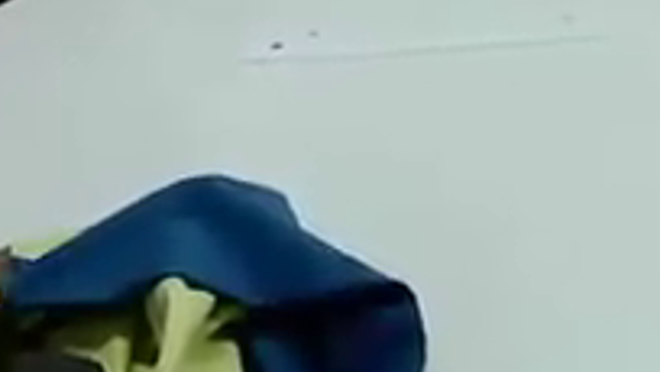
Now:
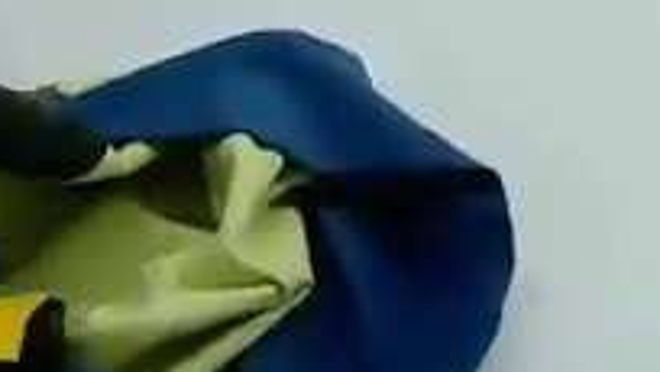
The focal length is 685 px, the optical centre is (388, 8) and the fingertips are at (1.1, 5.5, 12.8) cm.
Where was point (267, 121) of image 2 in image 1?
[198, 263]
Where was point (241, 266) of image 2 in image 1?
out of view
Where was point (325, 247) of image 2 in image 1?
out of view
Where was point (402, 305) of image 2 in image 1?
out of view
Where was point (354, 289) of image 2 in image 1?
out of view
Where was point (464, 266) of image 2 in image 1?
out of view
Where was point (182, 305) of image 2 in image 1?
out of view
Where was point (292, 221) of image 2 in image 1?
[229, 353]
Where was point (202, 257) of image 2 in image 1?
out of view
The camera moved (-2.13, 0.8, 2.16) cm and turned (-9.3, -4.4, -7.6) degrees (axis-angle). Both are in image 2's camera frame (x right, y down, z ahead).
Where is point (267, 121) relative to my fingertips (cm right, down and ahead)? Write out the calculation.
Match in image 1: (198, 263)
Lens distortion: too large to triangulate
Estimated depth ≈ 23.1 cm
Right of the camera = (x - centre x) × depth / focal length = (267 - 388) × 23.1 / 685 = -4.1 cm
Down from the camera = (y - centre y) × depth / focal length = (121 - 8) × 23.1 / 685 = 3.8 cm
Offset = (right, down, depth) - fingertips = (-4.1, 3.8, 23.1) - (1.1, 5.5, 12.8) = (-5.2, -1.7, 10.3) cm
Between the fingers? no
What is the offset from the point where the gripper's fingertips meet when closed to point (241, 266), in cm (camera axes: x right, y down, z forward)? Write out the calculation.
Match in image 1: out of view, so can't triangulate
Estimated depth ≈ 18.6 cm
Right of the camera ≈ -4.3 cm
Down from the camera ≈ 7.5 cm
Offset = (right, down, depth) - fingertips = (-4.3, 7.5, 18.6) - (1.1, 5.5, 12.8) = (-5.4, 2.0, 5.8) cm
Between the fingers? no
